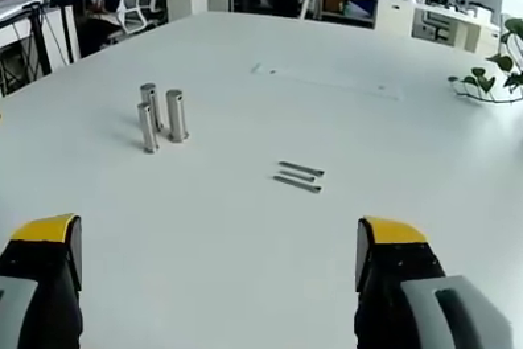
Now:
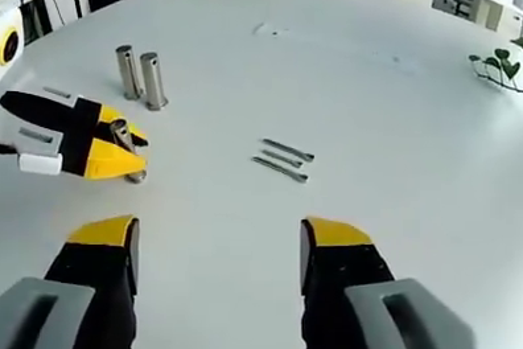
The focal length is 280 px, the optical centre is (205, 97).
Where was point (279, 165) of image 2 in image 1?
[296, 181]
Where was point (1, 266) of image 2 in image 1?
hidden
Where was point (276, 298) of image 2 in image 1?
[314, 284]
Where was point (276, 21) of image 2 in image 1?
[272, 60]
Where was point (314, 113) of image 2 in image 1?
[318, 137]
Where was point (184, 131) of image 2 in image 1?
[208, 158]
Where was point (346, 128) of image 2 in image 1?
[347, 148]
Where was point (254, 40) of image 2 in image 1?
[255, 78]
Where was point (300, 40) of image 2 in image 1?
[296, 76]
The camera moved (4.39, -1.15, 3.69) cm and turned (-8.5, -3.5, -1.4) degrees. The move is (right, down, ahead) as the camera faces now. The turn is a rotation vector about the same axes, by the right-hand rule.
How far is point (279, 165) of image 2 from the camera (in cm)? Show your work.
Match in image 1: (296, 181)
Lens distortion: too large to triangulate
Depth by eye ≈ 23.9 cm
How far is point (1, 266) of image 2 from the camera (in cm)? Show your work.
Match in image 1: hidden, so can't triangulate
Depth by eye ≈ 15.2 cm
